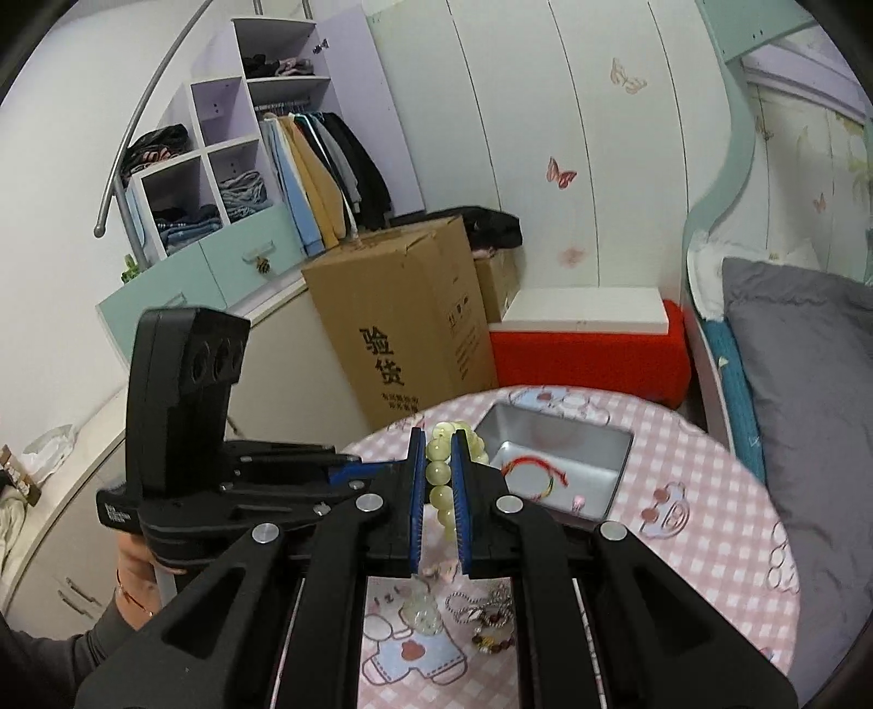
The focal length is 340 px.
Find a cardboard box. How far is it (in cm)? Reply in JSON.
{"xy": [404, 317], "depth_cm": 91.1}
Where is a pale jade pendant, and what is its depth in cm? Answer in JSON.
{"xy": [423, 608], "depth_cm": 22.8}
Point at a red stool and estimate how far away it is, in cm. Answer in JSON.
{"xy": [584, 349], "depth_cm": 110.1}
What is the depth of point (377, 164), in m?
1.295
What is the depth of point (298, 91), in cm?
107.8
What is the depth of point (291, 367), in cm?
101.8
